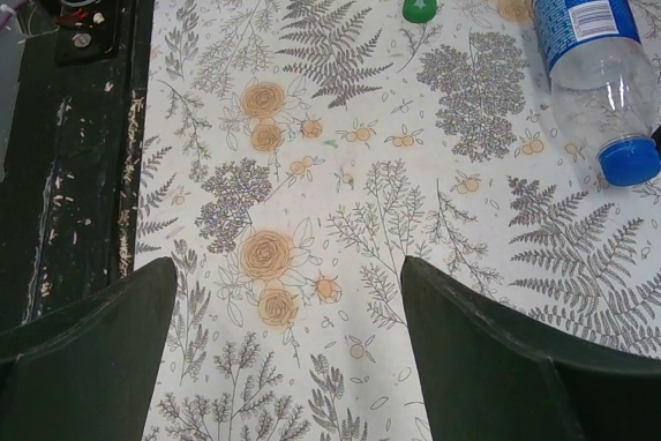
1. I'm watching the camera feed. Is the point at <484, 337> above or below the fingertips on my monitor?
below
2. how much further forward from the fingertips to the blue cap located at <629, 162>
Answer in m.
0.124 m
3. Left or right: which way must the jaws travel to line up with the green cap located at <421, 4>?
right
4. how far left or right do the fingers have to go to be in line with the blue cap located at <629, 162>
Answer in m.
0.212 m to the right
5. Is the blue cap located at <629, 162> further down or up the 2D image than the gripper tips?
up
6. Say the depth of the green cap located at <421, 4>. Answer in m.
0.406 m
